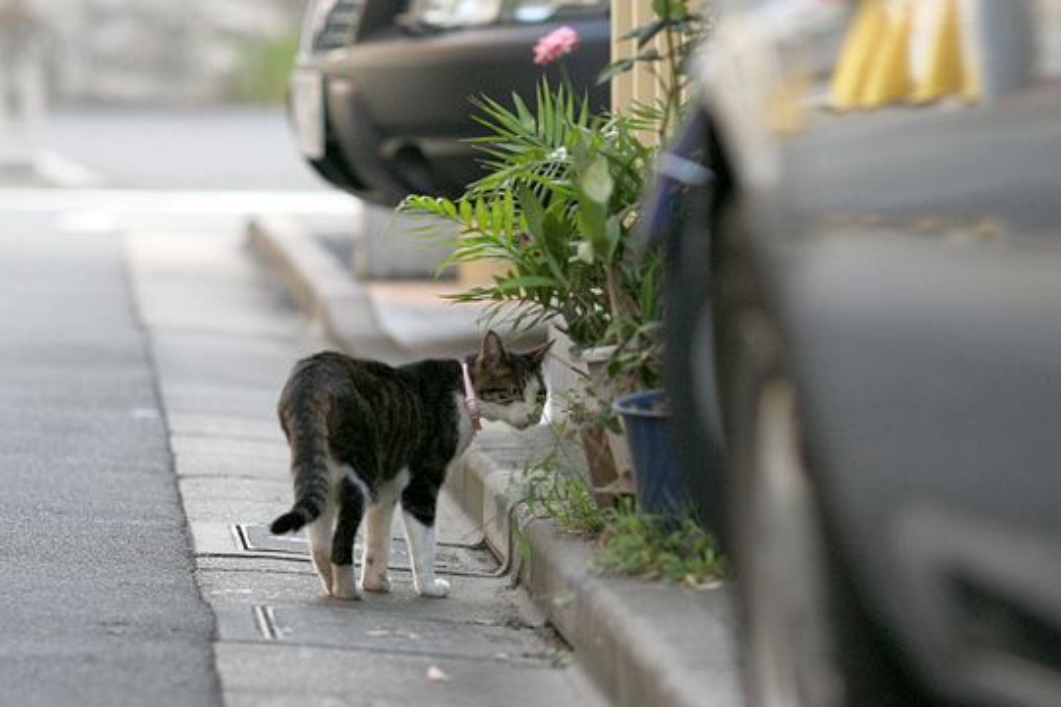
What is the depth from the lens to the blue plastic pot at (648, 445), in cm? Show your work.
Edges: (637, 392), (669, 517)
Physical size parallel to the image plane ≈ 29.1 cm
Size in the image = √((669 - 637)² + (517 - 392)²) = 129 px
Focal length ≈ 4020 px
Distance from the camera = focal length · physical size / size in the image = 4020 · 29.1 / 129 = 906.8 cm
